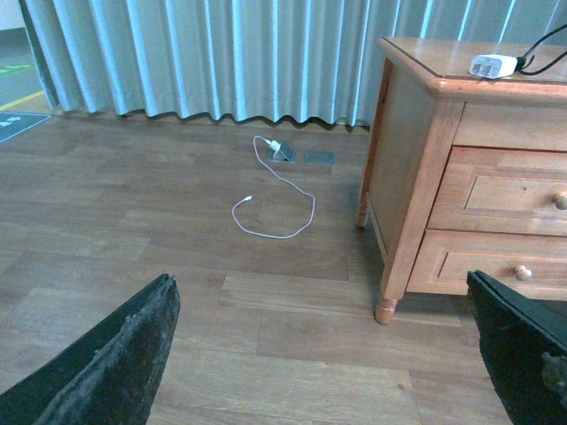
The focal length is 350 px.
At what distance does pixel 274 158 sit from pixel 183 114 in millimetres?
646

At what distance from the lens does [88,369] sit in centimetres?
6.5

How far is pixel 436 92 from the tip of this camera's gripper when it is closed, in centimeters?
44.9

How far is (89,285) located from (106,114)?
1439 mm

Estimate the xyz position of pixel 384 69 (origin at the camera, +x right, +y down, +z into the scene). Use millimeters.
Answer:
(219, -320, 764)

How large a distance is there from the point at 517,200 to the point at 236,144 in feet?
4.204

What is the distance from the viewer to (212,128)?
72.47 inches

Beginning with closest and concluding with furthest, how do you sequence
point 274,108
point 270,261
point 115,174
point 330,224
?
point 270,261
point 330,224
point 115,174
point 274,108

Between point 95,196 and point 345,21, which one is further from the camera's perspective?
point 345,21

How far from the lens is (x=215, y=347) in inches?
28.09

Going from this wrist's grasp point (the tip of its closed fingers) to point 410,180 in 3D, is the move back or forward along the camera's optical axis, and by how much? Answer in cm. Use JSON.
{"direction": "forward", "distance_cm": 46.7}

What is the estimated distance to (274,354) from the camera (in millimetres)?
702

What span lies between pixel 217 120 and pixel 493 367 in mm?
1914

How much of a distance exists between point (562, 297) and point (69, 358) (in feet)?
2.804

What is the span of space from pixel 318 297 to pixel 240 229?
34.9cm

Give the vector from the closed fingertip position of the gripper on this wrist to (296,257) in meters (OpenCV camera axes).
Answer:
(0.027, 0.088, 0.861)

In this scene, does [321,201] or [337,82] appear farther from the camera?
[337,82]

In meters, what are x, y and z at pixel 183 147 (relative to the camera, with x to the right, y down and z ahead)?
(-0.456, -0.319, 1.619)

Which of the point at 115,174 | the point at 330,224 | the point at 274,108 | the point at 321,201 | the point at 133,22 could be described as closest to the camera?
the point at 330,224

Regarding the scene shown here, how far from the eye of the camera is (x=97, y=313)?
78.1cm

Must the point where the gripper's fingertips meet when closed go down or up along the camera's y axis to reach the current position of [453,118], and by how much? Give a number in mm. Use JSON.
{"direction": "up", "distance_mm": 158}

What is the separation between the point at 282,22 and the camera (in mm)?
1595

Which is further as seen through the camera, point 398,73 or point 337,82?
point 337,82

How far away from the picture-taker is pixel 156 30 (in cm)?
160.2

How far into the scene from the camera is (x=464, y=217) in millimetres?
585

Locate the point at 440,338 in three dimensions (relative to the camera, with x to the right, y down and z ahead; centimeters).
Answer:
(33.0, 25.5, 73.5)

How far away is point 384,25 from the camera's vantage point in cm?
157.0
